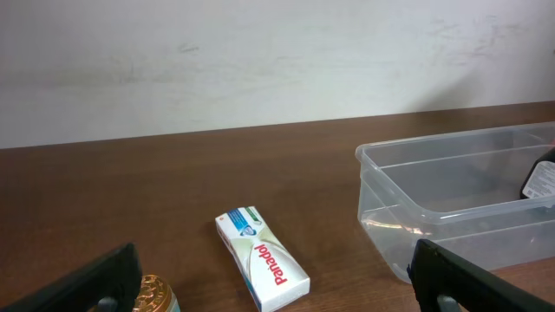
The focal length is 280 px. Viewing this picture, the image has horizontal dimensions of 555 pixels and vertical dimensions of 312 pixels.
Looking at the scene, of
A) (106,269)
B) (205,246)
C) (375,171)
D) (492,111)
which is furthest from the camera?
(492,111)

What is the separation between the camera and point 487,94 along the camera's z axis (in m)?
0.718

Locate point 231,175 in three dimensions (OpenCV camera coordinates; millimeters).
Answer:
(-76, 31, 458)

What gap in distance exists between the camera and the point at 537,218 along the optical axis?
24.9cm

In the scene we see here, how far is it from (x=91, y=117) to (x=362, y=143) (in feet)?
1.755

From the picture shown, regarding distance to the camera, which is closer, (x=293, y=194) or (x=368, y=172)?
(x=368, y=172)

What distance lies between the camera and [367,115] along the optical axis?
0.676 m

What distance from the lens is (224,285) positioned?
283 millimetres

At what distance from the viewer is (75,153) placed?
525 millimetres

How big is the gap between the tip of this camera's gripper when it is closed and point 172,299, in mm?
168

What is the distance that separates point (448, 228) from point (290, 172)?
267 millimetres

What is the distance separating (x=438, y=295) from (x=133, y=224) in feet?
1.208

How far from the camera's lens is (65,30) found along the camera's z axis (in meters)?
0.475

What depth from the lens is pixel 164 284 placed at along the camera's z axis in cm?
22.1

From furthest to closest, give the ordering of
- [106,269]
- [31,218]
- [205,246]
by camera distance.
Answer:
[31,218] → [205,246] → [106,269]

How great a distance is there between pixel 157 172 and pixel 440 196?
43.3cm

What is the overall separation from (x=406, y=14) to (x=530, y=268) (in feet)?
1.657

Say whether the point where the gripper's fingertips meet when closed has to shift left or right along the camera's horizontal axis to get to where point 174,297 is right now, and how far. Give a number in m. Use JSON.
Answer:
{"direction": "left", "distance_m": 0.083}

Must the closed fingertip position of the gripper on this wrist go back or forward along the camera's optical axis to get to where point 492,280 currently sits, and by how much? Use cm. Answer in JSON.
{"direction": "back", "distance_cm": 3.0}

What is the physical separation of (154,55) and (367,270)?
502mm

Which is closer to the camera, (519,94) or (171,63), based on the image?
(171,63)

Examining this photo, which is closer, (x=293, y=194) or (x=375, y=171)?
(x=375, y=171)

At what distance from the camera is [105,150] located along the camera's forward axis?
53.8cm

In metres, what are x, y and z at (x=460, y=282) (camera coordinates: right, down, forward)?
(0.046, 0.032, 0.071)

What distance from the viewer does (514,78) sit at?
712mm

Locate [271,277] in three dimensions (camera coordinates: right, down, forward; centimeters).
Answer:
(-0.6, 11.1, 25.6)

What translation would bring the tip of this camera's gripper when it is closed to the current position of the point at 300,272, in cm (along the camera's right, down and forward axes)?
(2.2, 7.5, 16.9)
